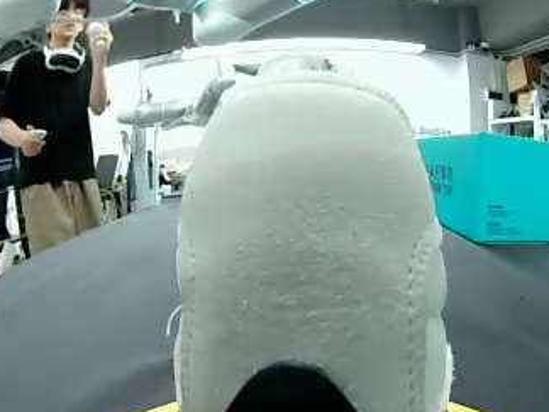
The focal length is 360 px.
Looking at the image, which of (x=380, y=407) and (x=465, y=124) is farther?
(x=465, y=124)

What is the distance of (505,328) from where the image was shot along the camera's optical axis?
184 millimetres

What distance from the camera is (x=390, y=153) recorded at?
7.2cm

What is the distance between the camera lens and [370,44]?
177.81 inches

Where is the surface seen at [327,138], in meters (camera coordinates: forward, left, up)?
(0.073, -0.011, 0.014)

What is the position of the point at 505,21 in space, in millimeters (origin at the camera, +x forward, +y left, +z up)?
(3584, -2901, 2682)

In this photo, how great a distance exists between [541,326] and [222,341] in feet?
0.730

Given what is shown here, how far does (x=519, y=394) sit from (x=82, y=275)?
41.6 centimetres

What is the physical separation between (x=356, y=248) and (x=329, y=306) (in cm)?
1.2

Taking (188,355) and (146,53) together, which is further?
(146,53)

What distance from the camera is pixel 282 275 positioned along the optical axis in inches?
2.61

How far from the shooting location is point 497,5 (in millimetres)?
3646

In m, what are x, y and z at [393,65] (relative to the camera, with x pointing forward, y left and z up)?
(4.555, -1.586, 2.042)

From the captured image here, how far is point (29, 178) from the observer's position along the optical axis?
1.119 metres

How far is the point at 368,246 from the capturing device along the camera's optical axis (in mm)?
66

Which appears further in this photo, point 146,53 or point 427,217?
point 146,53

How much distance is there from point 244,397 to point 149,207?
0.959 meters

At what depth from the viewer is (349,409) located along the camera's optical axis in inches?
2.21

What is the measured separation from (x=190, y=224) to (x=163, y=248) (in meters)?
0.403

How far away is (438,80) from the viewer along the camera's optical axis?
4523 mm

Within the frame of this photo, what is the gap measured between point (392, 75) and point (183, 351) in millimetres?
5137

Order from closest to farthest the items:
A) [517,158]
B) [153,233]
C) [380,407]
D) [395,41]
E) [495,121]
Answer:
1. [380,407]
2. [517,158]
3. [153,233]
4. [495,121]
5. [395,41]

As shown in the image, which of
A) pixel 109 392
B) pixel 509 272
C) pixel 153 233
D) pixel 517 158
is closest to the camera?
pixel 109 392
